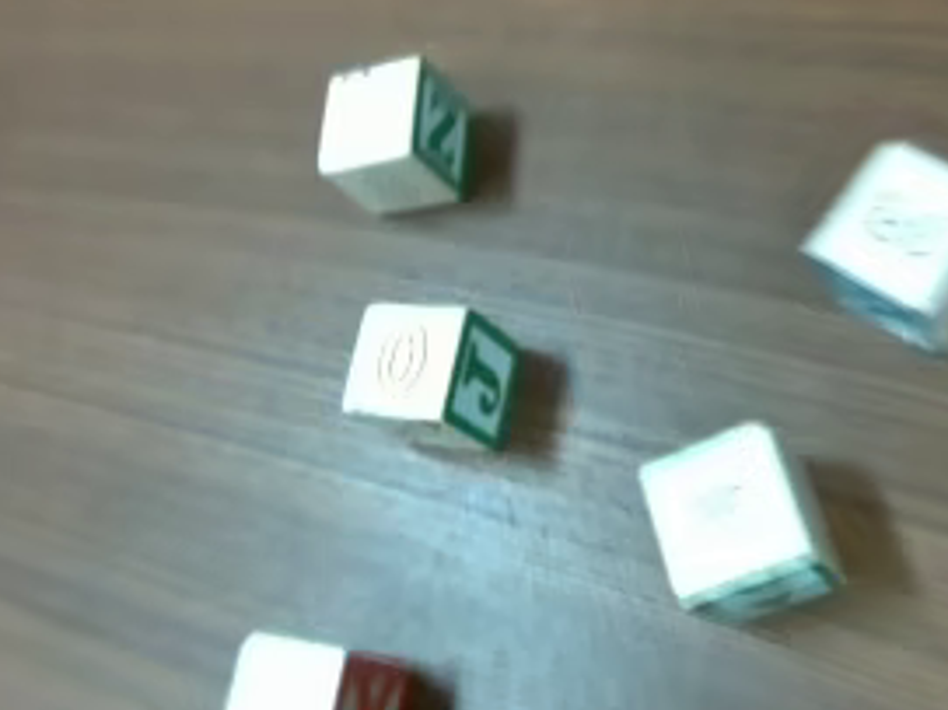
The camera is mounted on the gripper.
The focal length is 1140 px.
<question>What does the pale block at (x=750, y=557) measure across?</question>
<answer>0.032m</answer>
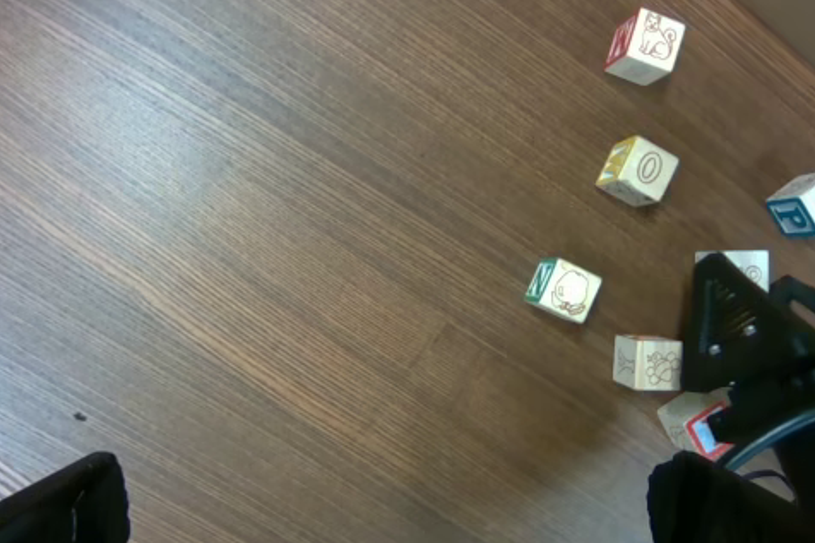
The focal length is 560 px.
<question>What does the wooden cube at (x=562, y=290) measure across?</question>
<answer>0.037m</answer>
